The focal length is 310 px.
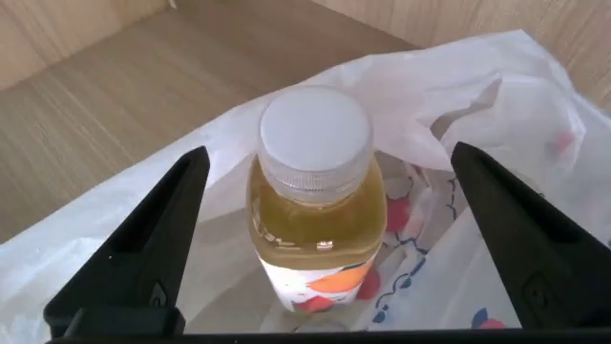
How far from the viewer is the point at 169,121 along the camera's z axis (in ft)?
1.10

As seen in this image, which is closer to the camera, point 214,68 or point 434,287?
point 434,287

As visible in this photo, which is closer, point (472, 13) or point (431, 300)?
point (431, 300)

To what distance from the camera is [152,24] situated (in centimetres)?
44.8

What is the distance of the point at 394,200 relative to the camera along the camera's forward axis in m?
0.25

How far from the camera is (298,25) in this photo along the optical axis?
434 millimetres

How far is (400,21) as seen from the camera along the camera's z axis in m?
0.37

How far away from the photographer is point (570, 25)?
10.43 inches

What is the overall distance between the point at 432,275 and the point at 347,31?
340 mm

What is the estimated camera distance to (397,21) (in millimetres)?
370

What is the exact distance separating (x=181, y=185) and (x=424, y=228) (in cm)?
17.9

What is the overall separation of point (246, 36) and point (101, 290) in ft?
1.36

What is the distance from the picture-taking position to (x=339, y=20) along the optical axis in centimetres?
43.1

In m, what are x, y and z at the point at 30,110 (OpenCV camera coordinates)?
(-0.312, -0.067, 0.353)

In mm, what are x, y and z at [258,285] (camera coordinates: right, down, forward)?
(-33, 82, 221)

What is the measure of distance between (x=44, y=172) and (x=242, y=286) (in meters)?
0.24

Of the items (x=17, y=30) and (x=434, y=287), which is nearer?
(x=434, y=287)
